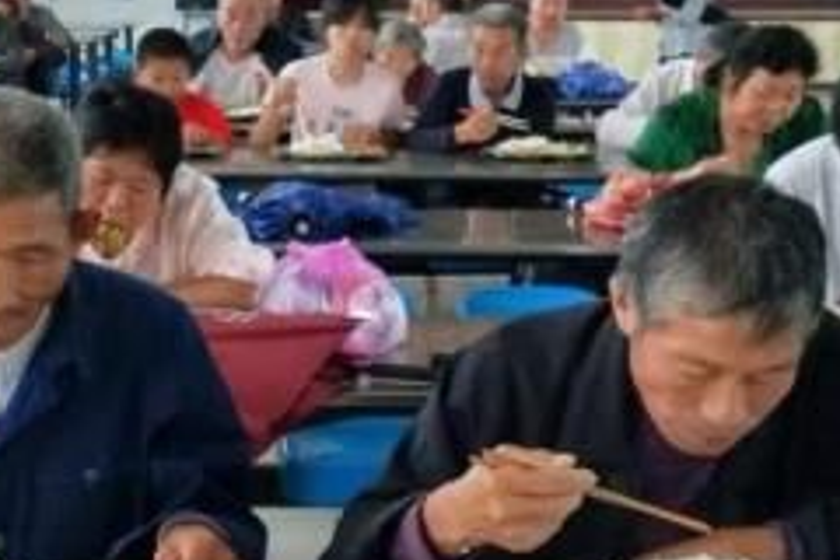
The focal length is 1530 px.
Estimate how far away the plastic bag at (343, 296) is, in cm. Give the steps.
Endpoints: (275, 259), (409, 330)
True size ~ 26.8 cm
Size in the image = sqrt((409 - 275)**2 + (330 - 259)**2) = 152 px
Depth = focal length * true size / size in the image = 1530 * 26.8 / 152 = 269.8 cm
